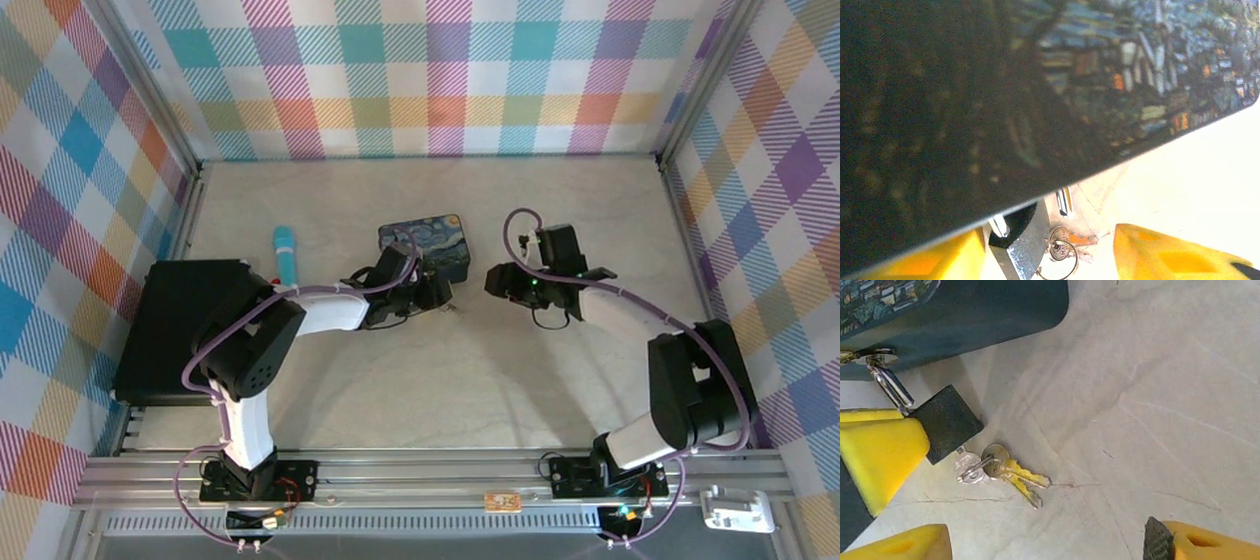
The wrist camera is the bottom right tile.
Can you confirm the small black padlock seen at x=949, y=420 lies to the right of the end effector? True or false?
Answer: False.
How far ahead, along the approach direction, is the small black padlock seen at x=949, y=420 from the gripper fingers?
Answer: 11.0 centimeters.
